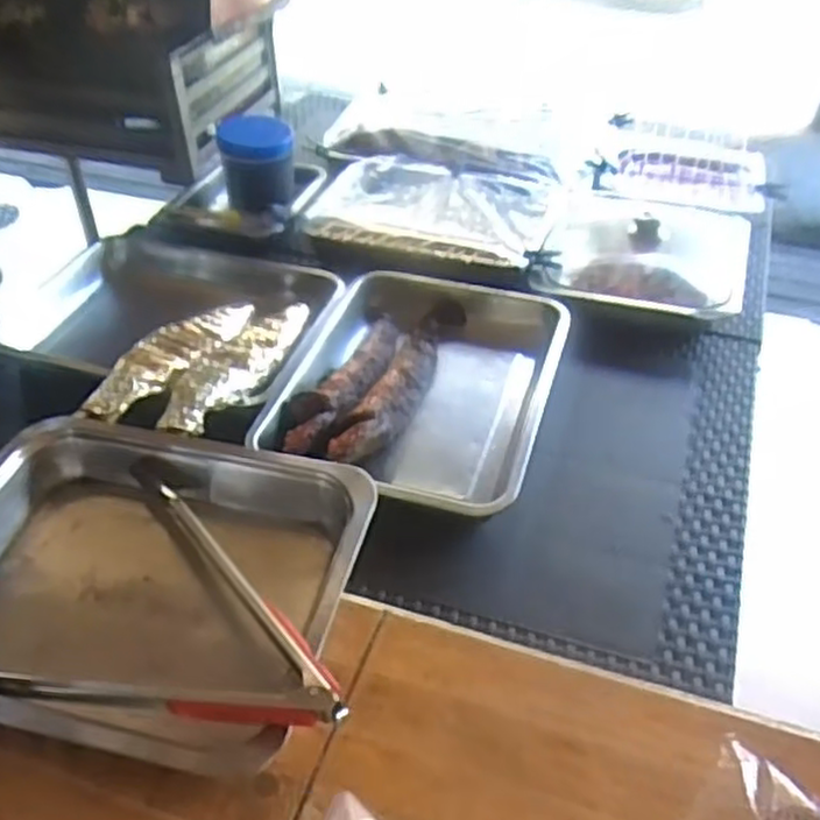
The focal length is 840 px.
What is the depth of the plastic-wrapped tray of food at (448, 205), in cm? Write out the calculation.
Edge pixels: (320, 194), (548, 232)
Real span: about 35.1 cm
Span in pixels = sqrt((548 - 320)^2 + (232 - 194)^2) = 231 px
Depth = focal length * real span / span in pixels = 840 * 35.1 / 231 = 127.6 cm
